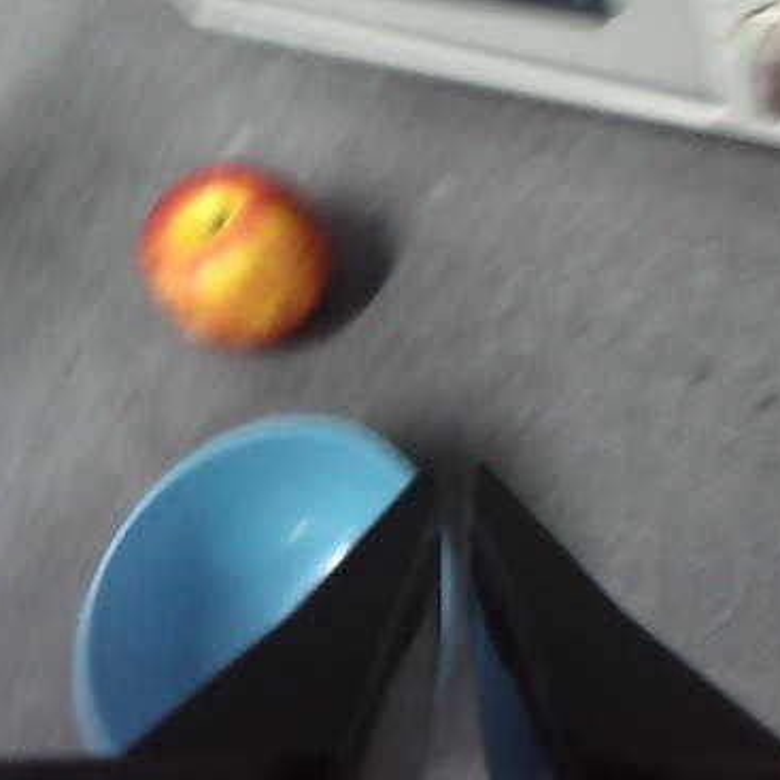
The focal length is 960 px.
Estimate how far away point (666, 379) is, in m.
0.345
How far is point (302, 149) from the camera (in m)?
0.472
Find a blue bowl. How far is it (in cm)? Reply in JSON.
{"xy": [256, 515], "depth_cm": 33.8}
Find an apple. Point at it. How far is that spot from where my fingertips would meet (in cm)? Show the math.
Where the fingertips would meet: pixel (458, 497), depth ≈ 12.3 cm
Apple: pixel (232, 247), depth ≈ 36.4 cm
Ahead = object depth - fingertip depth = 36.4 - 12.3 = 24.1 cm
Right of the fingertips ≈ -8.4 cm
Down from the fingertips ≈ -3.7 cm
Straight-line distance = √(ahead² + right² + down²) = √(24.1² + (-8.4)² + (-3.7)²) = 25.8 cm
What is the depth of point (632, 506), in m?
0.323
